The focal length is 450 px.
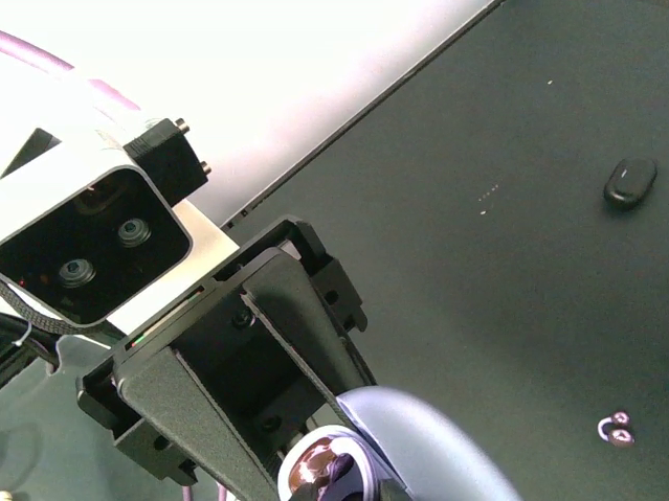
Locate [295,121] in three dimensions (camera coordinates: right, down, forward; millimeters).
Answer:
(-62, -208, 734)

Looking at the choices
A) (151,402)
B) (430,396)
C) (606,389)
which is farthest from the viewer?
(430,396)

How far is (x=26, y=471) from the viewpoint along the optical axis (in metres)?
0.61

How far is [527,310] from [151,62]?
1.766ft

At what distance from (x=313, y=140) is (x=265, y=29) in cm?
20.0

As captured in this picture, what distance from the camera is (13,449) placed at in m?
0.64

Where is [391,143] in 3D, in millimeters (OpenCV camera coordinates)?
(84, -158, 671)

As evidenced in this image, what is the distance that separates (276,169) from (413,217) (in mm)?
286

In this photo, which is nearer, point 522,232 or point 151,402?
point 151,402

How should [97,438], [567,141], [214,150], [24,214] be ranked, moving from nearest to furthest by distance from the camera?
[24,214]
[567,141]
[97,438]
[214,150]

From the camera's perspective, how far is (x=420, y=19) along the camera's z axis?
0.75m

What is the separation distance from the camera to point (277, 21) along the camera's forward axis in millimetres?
628

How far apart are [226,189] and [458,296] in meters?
0.42

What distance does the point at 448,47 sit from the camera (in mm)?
738

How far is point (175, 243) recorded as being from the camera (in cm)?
13.6

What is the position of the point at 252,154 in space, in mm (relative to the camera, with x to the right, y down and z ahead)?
(-130, -154, 727)

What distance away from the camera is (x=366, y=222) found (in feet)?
2.01

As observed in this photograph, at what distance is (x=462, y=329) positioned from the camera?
487mm

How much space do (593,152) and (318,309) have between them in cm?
51.6

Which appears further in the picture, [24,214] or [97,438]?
[97,438]

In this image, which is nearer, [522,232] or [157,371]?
[157,371]

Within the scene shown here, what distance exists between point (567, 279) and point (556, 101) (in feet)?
0.86

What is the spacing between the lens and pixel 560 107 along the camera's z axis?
0.59m
